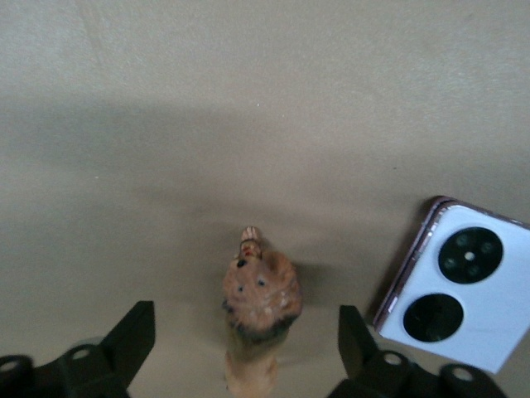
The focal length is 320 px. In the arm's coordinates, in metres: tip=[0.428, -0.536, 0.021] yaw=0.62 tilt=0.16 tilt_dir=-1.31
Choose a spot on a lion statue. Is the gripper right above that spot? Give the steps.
Lion statue: pixel (258, 308)
Where the gripper would land: (247, 324)
Gap right in the image ≈ 0.010 m
Gap up in the image ≈ 0.029 m
Image right, in the arm's axes = (cos(yaw), sin(yaw)) = (cos(0.62), sin(0.62)) = (0.814, 0.581)
Image up, in the arm's axes = (-sin(yaw), cos(yaw)) = (-0.581, 0.814)
Move = gap right · image right + gap up · image up = 0.010 · (0.814, 0.581) + 0.029 · (-0.581, 0.814) = (-0.009, 0.029) m
New position = tip + move = (0.428, -0.536) + (-0.009, 0.029) = (0.419, -0.507) m
Distance to move = √((-0.009)² + 0.029²) = 0.030 m
Lined up (within 0.02 m)? 0.030 ≥ 0.02, so no
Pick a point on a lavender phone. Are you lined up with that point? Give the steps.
Lavender phone: pixel (460, 284)
Where the gripper would land: (247, 324)
Gap right in the image ≈ 0.113 m
Gap up in the image ≈ 0.014 m
Image right, in the arm's axes = (cos(yaw), sin(yaw)) = (cos(0.62), sin(0.62)) = (0.814, 0.581)
Image up, in the arm's axes = (-sin(yaw), cos(yaw)) = (-0.581, 0.814)
Move = gap right · image right + gap up · image up = 0.113 · (0.814, 0.581) + 0.014 · (-0.581, 0.814) = (0.084, 0.077) m
New position = tip + move = (0.428, -0.536) + (0.084, 0.077) = (0.512, -0.459) m
Distance to move = √(0.084² + 0.077²) = 0.114 m
Lined up (within 0.02 m)? 0.114 ≥ 0.02, so no
